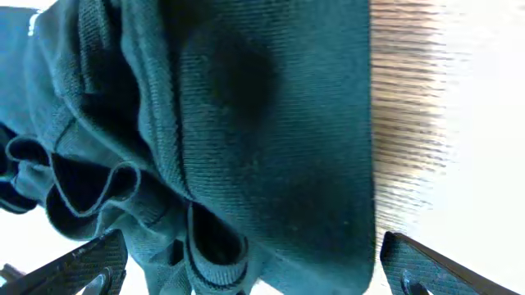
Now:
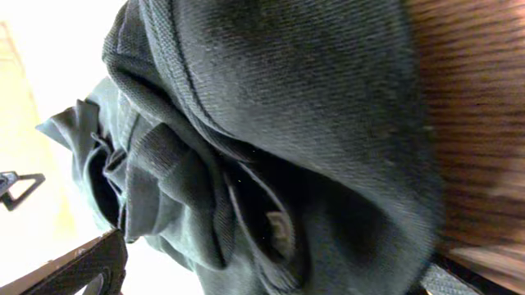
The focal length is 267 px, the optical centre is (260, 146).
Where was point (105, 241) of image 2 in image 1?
on the gripper
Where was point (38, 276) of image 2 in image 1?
on the gripper
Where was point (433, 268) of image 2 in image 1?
on the gripper
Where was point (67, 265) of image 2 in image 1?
on the gripper
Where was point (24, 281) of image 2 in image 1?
on the gripper
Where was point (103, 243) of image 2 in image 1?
on the gripper
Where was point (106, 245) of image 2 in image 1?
on the gripper
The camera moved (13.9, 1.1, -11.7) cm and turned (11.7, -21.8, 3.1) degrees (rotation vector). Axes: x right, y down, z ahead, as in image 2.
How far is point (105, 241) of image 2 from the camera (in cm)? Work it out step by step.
In image 1: it moves with the camera, so can't triangulate
Estimated depth: about 8.2 cm
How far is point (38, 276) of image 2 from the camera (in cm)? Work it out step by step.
In image 1: it moves with the camera, so can't triangulate
Estimated depth: about 6.1 cm
